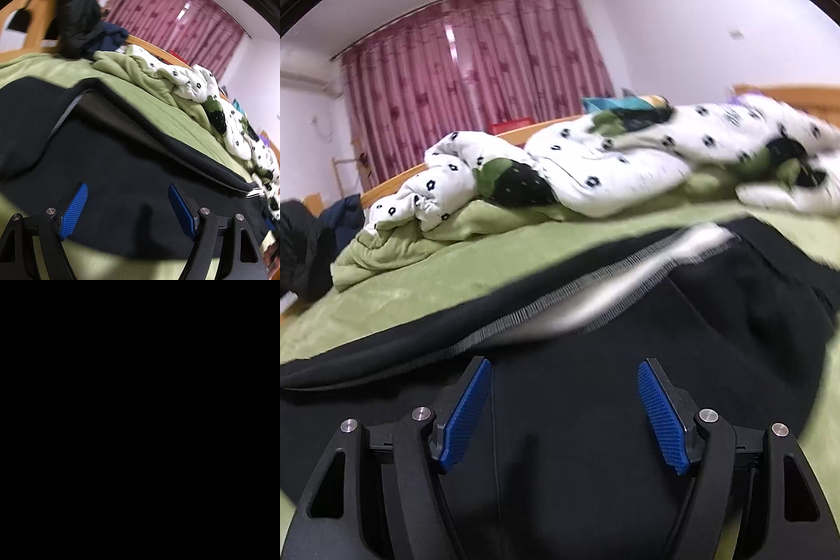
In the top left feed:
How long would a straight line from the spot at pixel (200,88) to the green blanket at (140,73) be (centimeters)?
It's about 28.9 cm.
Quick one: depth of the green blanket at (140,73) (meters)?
The green blanket at (140,73) sits about 0.546 m away.
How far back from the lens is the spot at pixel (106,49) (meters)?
Its depth is about 0.629 m.
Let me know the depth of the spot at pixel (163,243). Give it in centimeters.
I'd estimate 10.5 cm.
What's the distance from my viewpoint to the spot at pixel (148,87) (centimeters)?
56.5 cm or so.
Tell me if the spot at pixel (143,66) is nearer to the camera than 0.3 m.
Nope
